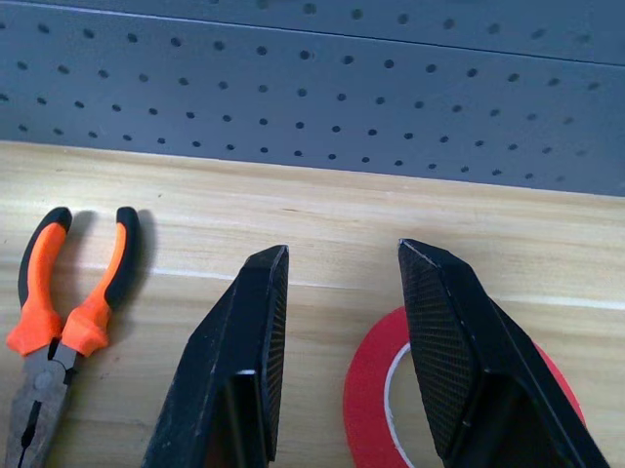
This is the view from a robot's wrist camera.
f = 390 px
What depth would a depth sensor at the camera report for the surface at x=435, y=396? Give it in centimeters. Answer: Looks like 7.4 centimetres.
distance from the surface at x=17, y=70 to the surface at x=237, y=70? Give it in centimeters. Answer: About 13.7 centimetres, straight-line.
At what distance from the camera does the surface at x=17, y=70 appear? Give it in centimeters. Answer: That's 23.3 centimetres.
what depth is the surface at x=237, y=70 at
Give it in centimeters. Answer: It's 22.6 centimetres away.
how far the surface at x=482, y=220 from the surface at x=435, y=396
Give it in centimeters. Answer: Close to 22.2 centimetres.
Estimate depth: the surface at x=81, y=214. Give it in centimeters. Answer: It's roughly 24.7 centimetres from the lens.
Check whether the surface at x=61, y=419 lies at a greater depth than the surface at x=482, y=220. Answer: no
